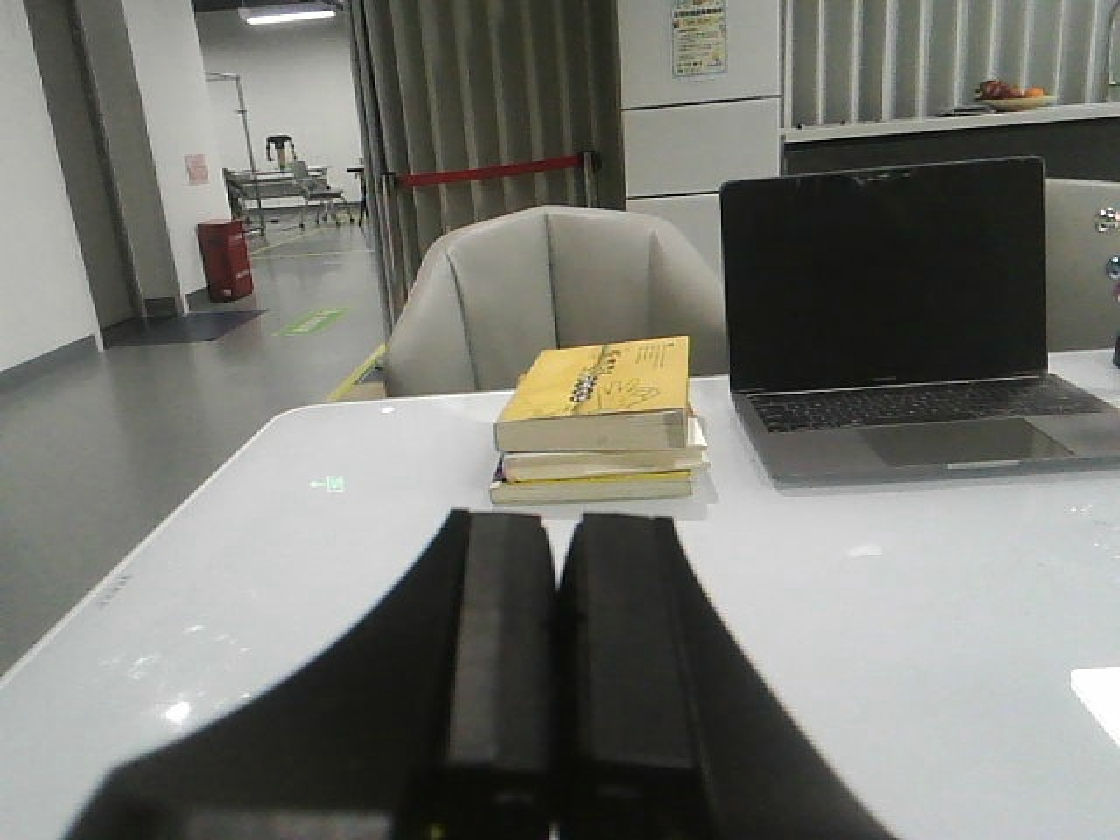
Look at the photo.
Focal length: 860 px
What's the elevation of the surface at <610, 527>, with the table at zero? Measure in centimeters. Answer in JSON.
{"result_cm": 22.6}
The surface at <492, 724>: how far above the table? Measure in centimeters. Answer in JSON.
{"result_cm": 22.6}
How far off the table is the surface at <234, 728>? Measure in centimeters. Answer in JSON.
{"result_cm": 23.2}
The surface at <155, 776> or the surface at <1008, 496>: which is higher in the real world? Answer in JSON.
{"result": "surface at <155, 776>"}
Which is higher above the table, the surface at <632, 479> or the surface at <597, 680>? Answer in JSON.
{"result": "surface at <597, 680>"}
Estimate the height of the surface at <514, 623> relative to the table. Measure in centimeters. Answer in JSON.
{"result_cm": 22.6}
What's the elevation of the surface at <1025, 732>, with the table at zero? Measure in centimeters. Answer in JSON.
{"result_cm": 0.0}
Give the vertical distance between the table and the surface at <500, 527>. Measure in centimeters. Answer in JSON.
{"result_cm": 22.6}
